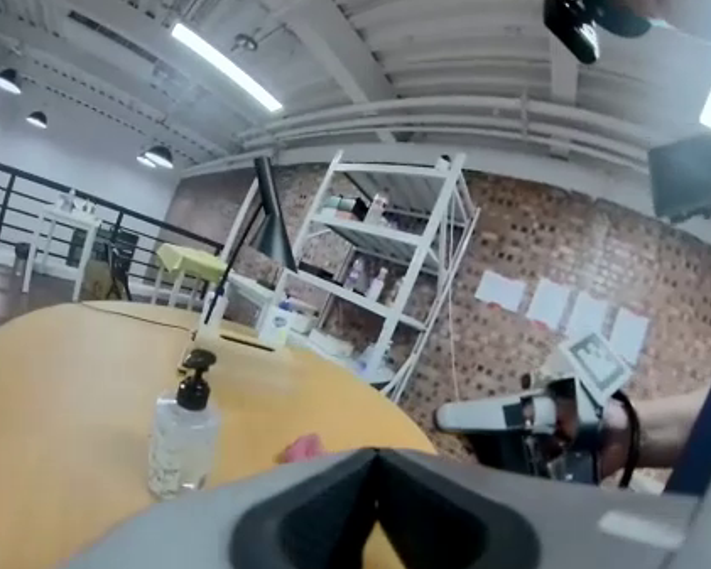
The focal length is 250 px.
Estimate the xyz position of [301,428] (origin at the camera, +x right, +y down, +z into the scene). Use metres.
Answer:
(-0.107, 0.273, 0.433)

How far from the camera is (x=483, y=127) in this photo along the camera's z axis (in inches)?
66.37

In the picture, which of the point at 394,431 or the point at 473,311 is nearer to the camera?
the point at 394,431

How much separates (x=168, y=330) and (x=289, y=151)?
355.2 cm

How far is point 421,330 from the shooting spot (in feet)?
5.646

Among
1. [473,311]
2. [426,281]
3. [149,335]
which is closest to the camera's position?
[149,335]

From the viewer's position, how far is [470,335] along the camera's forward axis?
1.576 m

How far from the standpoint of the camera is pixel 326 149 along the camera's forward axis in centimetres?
298.8

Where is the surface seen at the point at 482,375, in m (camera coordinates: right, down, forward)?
(0.820, 0.573, 1.455)

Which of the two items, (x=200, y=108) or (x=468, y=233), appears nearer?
(x=468, y=233)

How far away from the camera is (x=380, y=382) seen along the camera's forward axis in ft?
4.667

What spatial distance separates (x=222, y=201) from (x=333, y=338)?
364.5 cm

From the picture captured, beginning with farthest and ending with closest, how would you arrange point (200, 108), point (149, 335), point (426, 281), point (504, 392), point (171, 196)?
1. point (171, 196)
2. point (200, 108)
3. point (426, 281)
4. point (504, 392)
5. point (149, 335)

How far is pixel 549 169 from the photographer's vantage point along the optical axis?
153.6 cm

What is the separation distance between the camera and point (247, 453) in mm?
307

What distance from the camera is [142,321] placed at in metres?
0.558

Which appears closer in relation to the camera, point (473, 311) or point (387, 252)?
point (473, 311)

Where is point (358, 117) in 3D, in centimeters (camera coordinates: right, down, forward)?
(2.2, -164.3, 231.8)

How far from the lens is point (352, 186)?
2527 mm

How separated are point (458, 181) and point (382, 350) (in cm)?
107.3

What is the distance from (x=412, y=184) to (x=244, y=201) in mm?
2933

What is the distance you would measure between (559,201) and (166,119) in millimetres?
5547

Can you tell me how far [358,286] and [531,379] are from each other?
1.839 metres
